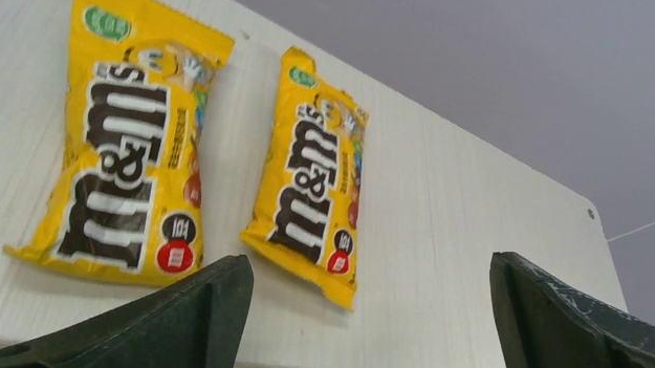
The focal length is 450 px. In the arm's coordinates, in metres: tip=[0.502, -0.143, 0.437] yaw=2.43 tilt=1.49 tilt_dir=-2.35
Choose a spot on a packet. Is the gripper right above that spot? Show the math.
Packet: at (118, 234)
Going straight down, the gripper lands at: (270, 321)
Offset right in the image ≈ -0.068 m
Offset up in the image ≈ 0.009 m
Image right, in the arm's axes = (cos(yaw), sin(yaw)) = (cos(2.43), sin(2.43)) = (-0.757, 0.653)
Image up, in the arm's axes = (-sin(yaw), cos(yaw)) = (-0.653, -0.757)
Move = offset right * image right + offset up * image up = -0.068 * (-0.757, 0.653) + 0.009 * (-0.653, -0.757) = (0.046, -0.051) m
Goal = tip + move = (0.502, -0.143) + (0.046, -0.051) = (0.548, -0.194) m
Length of the move = sqrt(0.046^2 + (-0.051)^2) = 0.069 m
Lined up (within 0.02 m)? 0.069 >= 0.02, so no
